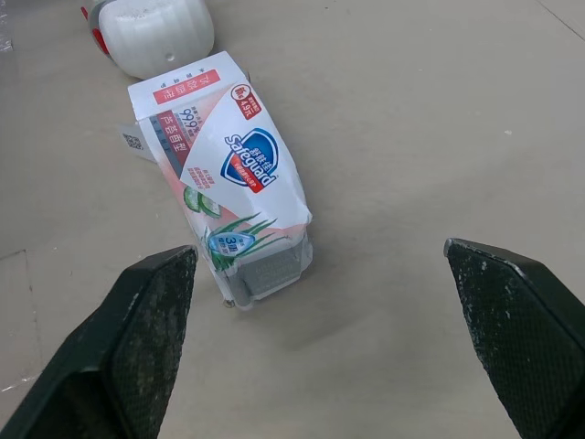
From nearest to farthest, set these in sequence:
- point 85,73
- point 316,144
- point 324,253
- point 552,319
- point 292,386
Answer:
point 552,319
point 292,386
point 324,253
point 316,144
point 85,73

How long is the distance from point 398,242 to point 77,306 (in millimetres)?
149

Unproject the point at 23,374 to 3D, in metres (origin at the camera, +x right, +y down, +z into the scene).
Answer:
(-0.112, 0.064, 0.147)

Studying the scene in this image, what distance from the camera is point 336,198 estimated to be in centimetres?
17.9

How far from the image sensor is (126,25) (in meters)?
0.194

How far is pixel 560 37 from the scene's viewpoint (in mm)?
231

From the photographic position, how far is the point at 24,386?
145mm

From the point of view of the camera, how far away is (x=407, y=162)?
18.8cm

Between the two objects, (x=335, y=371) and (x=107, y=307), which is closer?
(x=107, y=307)

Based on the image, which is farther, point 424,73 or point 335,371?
point 424,73

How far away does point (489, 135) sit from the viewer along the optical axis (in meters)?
0.194

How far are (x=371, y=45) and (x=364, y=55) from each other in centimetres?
1.1

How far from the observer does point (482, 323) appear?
83 mm

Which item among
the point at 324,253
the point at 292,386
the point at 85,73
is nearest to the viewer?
the point at 292,386

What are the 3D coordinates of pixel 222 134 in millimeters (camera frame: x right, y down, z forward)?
(-32, -38, 160)

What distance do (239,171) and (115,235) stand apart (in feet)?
0.243

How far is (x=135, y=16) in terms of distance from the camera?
19.3 centimetres

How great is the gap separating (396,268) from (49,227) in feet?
0.559

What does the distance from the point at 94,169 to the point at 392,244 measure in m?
0.161

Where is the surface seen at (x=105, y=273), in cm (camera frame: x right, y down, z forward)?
(-8.7, 2.5, 16.5)

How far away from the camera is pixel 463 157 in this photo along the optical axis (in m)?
0.188

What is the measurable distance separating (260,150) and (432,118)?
107 millimetres

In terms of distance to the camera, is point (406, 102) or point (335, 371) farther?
point (406, 102)
